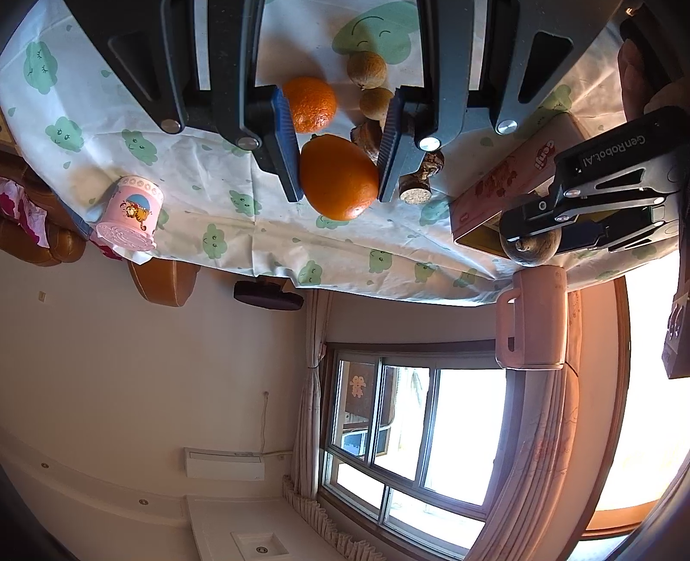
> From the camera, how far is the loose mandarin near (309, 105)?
6.1 in.
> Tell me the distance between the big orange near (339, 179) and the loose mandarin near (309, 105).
3.7 in.
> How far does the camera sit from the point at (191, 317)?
81.9 in.
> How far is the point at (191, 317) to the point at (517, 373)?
96.6 in.
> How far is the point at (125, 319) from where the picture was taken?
67.5 in.
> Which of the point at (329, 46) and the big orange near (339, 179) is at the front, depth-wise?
The big orange near (339, 179).
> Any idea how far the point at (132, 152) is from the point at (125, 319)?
90.8 in.
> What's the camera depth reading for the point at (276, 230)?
16.1 in.
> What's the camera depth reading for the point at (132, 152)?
8.9 in.
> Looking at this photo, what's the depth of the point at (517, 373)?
38.6 in.
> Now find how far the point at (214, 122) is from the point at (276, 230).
14.0 in.
